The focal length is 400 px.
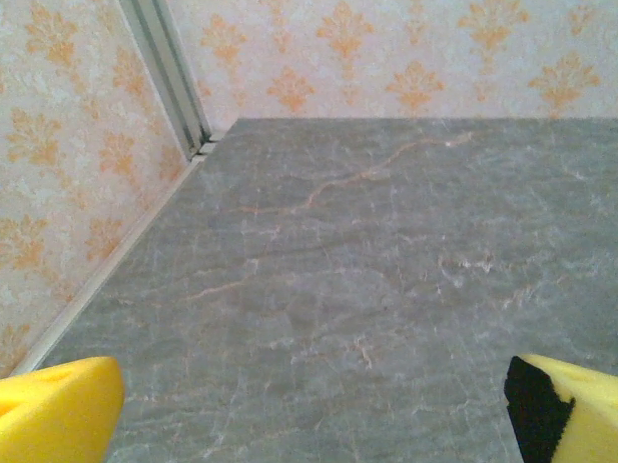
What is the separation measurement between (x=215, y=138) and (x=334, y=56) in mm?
190

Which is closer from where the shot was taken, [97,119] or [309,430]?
[309,430]

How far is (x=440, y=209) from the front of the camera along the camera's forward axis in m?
0.332

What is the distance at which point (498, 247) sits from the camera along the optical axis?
29.2 cm

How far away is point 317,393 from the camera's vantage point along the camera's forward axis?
233 millimetres

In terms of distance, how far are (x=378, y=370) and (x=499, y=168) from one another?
0.751ft

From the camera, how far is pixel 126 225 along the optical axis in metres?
0.449

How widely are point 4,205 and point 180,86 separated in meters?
0.245

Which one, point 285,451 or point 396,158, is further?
point 396,158

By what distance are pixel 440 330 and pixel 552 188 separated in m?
0.175

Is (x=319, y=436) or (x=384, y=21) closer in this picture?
(x=319, y=436)

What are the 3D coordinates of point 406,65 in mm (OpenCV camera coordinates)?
(103, -176, 416)

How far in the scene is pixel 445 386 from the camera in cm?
22.4

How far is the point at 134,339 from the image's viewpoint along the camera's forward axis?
11.09 inches

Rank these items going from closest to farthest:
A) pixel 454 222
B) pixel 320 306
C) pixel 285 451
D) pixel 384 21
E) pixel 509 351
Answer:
pixel 285 451 < pixel 509 351 < pixel 320 306 < pixel 454 222 < pixel 384 21

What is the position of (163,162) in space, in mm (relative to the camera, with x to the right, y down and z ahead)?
(-187, -89, 503)

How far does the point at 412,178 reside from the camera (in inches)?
14.50

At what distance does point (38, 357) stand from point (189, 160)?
0.301 metres

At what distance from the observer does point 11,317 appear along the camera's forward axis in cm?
33.3

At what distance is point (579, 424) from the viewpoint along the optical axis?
68mm

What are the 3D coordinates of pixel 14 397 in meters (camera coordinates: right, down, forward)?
(-0.056, 0.032, 0.074)

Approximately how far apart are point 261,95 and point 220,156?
99 millimetres

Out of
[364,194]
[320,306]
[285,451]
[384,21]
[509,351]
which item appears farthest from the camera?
[384,21]
